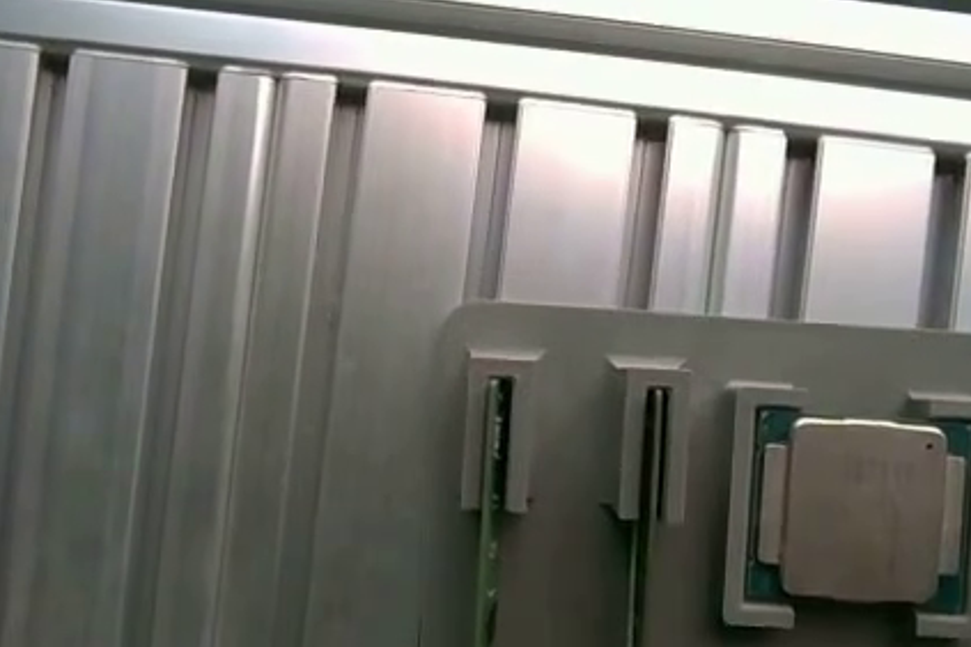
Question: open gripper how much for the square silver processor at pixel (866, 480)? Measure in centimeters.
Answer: 3.8 centimeters.

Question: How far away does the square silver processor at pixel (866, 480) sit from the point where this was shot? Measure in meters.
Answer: 0.215 meters.

